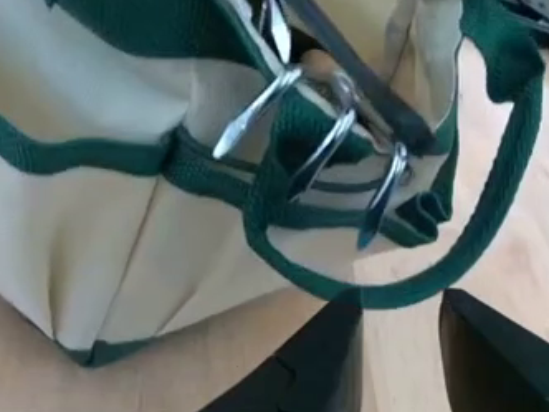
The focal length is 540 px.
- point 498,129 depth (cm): 40
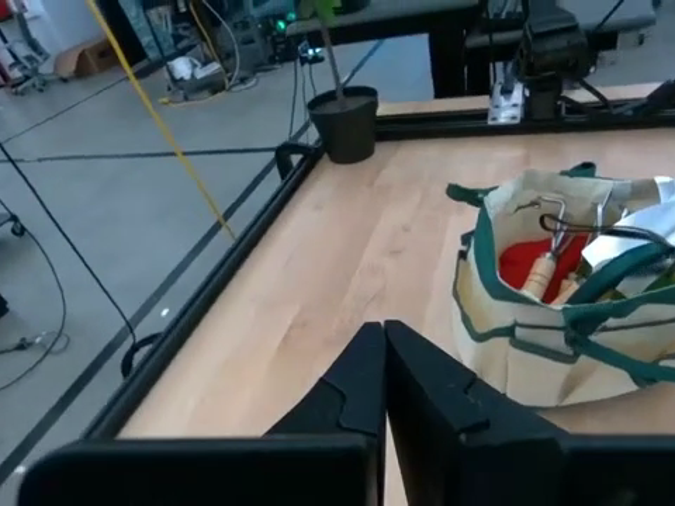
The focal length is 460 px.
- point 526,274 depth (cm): 37
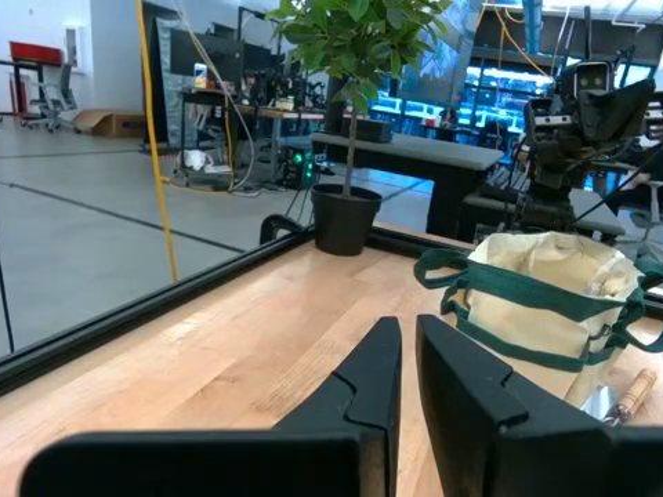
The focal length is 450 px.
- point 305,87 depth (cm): 448
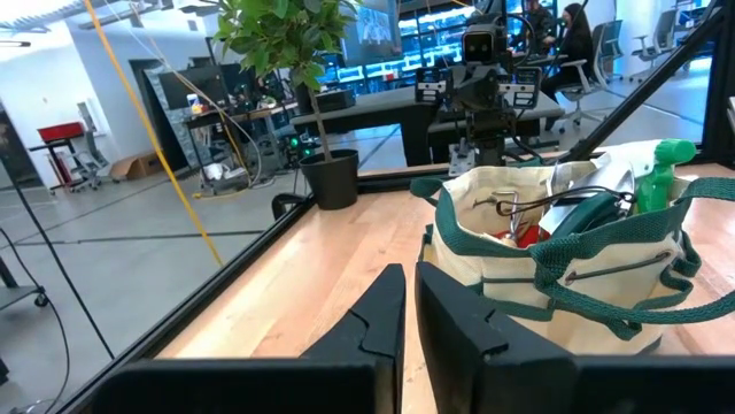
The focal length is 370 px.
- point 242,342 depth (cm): 39
